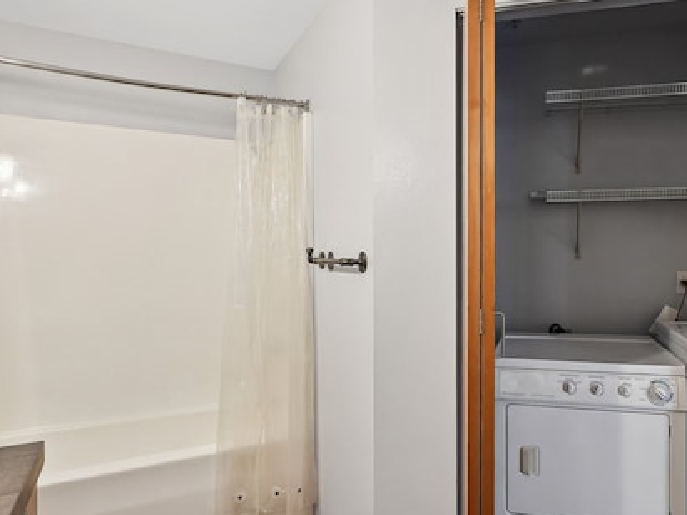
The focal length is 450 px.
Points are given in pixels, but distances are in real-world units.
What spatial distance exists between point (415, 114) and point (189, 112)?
165cm

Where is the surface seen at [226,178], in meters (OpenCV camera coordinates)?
(-0.65, -0.46, 2.70)

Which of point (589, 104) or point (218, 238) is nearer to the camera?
point (589, 104)

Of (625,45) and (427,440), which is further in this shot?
(625,45)

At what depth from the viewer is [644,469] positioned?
55.6 inches

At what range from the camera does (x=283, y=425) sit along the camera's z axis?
6.94 feet

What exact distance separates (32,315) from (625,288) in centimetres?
295

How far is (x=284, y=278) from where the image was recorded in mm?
2149

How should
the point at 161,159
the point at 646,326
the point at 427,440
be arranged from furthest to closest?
the point at 161,159, the point at 646,326, the point at 427,440

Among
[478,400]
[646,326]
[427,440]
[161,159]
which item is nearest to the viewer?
[478,400]

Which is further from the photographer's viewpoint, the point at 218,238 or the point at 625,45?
the point at 218,238

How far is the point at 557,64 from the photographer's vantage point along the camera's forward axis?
2213mm

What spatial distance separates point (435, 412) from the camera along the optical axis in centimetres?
148

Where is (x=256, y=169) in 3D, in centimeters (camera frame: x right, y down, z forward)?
(-38, -41, 216)

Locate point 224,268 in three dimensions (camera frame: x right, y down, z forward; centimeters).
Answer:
(-66, 6, 272)

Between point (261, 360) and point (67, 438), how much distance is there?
1101 millimetres

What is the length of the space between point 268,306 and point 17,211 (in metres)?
1.30

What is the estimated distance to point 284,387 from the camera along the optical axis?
6.99ft

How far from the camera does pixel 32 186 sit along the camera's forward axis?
2413 mm

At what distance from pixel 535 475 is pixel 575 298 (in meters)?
0.99

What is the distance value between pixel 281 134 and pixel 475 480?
169 cm

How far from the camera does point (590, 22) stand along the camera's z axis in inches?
81.6

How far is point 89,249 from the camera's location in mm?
2505
